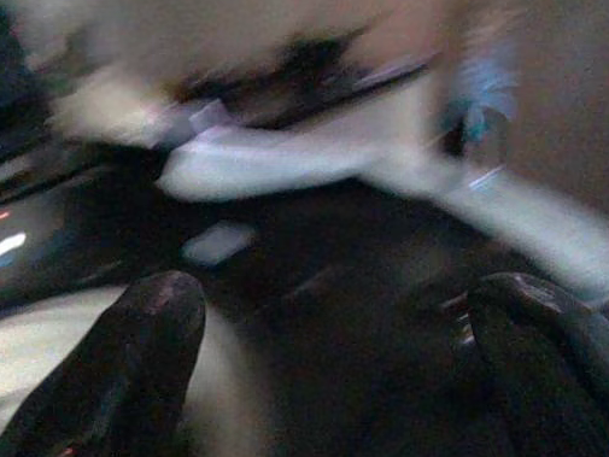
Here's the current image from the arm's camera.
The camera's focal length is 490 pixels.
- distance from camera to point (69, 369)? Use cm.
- Point (69, 369) appears at a camera distance of 7cm.
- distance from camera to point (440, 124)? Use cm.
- Point (440, 124) appears at a camera distance of 92cm.
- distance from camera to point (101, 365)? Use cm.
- Point (101, 365) appears at a camera distance of 7cm.
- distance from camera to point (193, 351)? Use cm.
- Point (193, 351) appears at a camera distance of 9cm.
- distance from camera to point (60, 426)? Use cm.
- Point (60, 426) appears at a camera distance of 6cm.
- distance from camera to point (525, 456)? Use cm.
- Point (525, 456) appears at a camera distance of 8cm.
